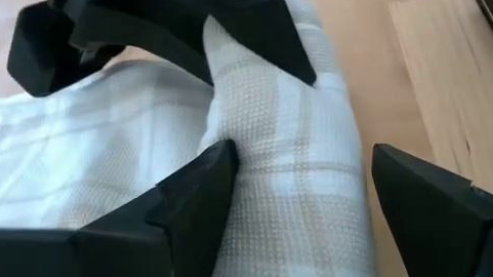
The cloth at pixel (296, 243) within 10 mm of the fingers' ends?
no
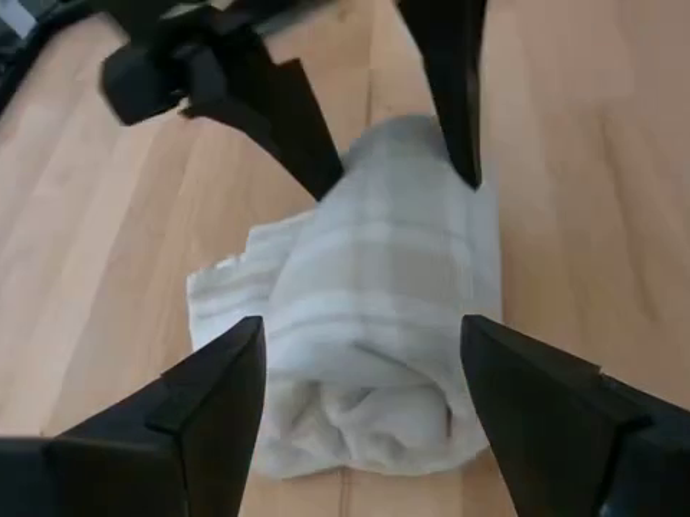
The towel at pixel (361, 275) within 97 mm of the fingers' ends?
yes
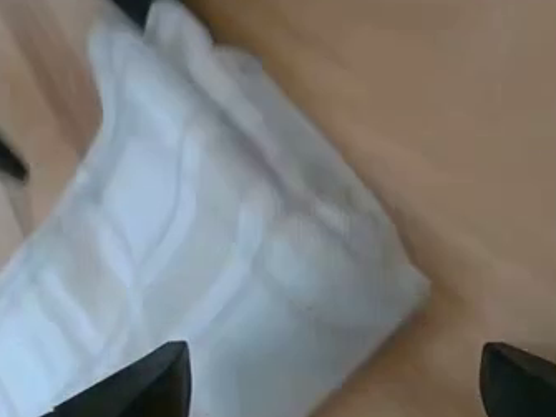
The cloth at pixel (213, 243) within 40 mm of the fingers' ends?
no
